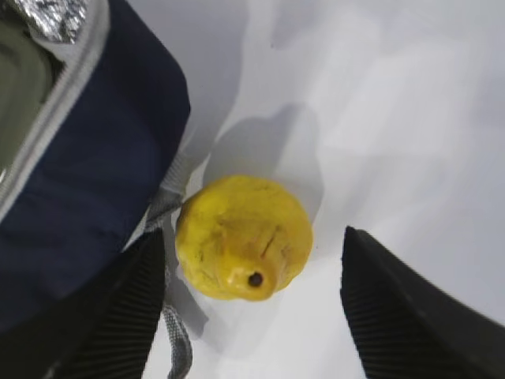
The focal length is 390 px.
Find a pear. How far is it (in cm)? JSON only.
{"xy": [243, 236], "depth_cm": 19.5}
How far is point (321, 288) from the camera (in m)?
0.255
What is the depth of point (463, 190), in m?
0.238
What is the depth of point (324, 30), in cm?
25.3
